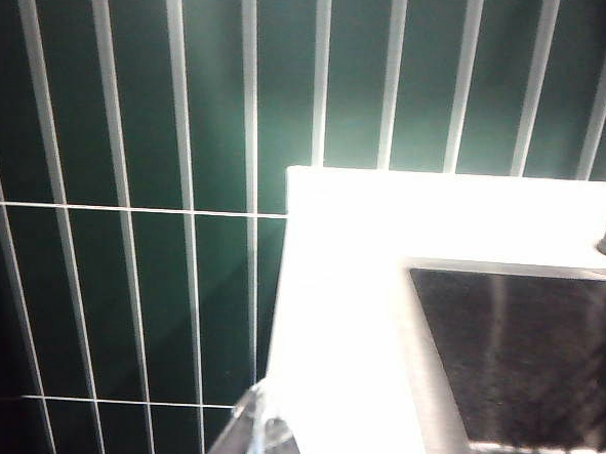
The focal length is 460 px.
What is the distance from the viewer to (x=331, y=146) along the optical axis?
0.53 m

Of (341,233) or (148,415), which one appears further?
(148,415)

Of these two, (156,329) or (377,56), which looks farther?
(156,329)

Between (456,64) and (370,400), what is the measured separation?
373 millimetres

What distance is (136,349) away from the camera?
64.4 centimetres

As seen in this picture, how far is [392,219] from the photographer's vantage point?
54.1cm

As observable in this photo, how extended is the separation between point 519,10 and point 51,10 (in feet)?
1.57

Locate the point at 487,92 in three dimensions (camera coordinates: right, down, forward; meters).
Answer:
(0.199, -0.145, 0.501)

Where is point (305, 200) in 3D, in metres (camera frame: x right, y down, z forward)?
(0.002, -0.031, 0.543)

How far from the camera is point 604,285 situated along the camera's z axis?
42.0cm

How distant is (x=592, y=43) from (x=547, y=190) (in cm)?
15.8

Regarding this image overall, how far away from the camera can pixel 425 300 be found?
0.38m

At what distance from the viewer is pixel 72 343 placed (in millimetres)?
642

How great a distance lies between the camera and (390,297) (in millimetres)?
377

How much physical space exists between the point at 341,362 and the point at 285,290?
96 mm

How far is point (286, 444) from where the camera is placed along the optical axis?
8.1 cm

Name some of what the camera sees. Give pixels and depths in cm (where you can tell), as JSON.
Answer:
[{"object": "black sink", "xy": [524, 356]}, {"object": "counter", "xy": [350, 315], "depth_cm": 35.2}]
